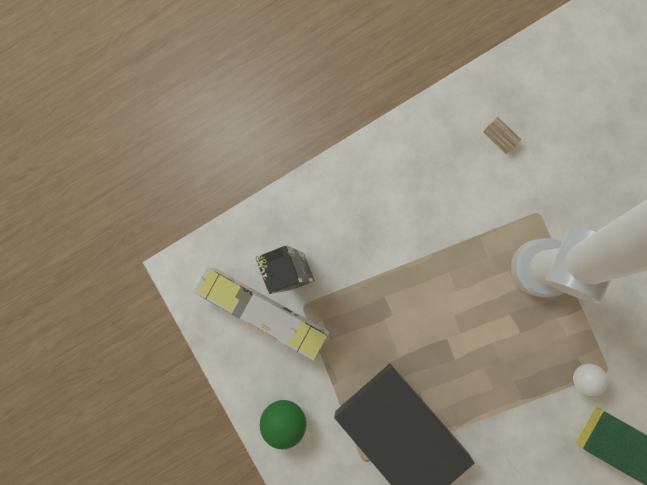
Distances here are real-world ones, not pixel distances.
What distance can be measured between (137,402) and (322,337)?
0.930 m

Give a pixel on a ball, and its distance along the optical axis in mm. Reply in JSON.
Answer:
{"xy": [283, 425], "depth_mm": 689}

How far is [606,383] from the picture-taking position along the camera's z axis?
0.684 metres

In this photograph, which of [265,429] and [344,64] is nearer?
[265,429]

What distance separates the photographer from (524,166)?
29.61 inches

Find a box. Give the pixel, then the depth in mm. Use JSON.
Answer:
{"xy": [261, 312], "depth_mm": 719}

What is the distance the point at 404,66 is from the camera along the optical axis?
4.661 feet

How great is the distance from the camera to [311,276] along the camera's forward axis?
73.6 centimetres

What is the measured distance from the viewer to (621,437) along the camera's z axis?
0.687m

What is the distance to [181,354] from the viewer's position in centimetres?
141.4

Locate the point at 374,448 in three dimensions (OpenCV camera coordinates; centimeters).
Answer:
(7.1, 28.4, 70.0)

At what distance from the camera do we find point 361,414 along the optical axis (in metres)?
0.705

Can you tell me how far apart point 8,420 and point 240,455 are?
0.679 m

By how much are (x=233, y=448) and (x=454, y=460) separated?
85.7 cm

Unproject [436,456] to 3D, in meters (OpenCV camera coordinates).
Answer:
(0.155, 0.292, 0.693)

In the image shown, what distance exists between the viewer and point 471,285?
744 millimetres

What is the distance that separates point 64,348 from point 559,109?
4.521 ft

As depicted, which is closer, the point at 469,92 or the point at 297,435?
the point at 297,435

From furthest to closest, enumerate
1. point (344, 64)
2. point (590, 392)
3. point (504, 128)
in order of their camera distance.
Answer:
1. point (344, 64)
2. point (504, 128)
3. point (590, 392)

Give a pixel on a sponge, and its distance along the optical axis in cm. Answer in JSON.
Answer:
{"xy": [620, 446], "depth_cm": 68.7}
